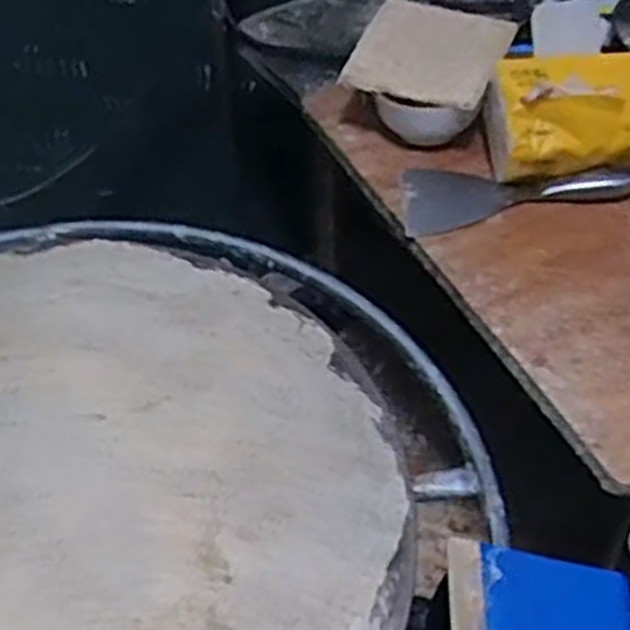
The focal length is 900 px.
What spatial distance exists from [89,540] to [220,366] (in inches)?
6.75

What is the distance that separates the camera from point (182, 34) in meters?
1.197

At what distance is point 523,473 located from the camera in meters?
1.281

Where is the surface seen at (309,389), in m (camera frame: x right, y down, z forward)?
(-0.004, 0.059, 0.702)

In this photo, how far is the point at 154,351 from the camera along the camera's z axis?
2.425ft

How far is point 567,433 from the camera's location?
69.3cm

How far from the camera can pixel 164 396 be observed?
27.80 inches

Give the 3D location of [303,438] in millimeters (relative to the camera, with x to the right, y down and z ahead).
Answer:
(-9, 94, 673)

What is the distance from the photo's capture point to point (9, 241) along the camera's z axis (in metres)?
0.887

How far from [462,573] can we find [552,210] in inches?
14.95

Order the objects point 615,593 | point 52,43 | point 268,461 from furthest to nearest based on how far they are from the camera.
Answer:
point 52,43 > point 268,461 > point 615,593

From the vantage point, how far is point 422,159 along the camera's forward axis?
92.1 centimetres

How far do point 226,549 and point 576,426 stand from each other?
28.5 centimetres

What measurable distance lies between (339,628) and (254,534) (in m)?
0.093

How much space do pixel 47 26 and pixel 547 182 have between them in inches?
24.94

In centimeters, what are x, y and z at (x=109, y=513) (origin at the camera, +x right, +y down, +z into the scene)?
(-14.6, 14.2, 63.9)

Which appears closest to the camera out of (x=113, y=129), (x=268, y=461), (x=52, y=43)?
(x=268, y=461)

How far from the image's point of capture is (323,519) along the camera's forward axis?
2.067 feet

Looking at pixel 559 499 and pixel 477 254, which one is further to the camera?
pixel 559 499

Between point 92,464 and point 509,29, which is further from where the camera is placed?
point 509,29

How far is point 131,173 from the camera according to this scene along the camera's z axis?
1.290 meters

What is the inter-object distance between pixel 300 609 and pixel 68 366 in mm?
285

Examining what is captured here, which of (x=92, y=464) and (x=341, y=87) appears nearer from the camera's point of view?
(x=92, y=464)
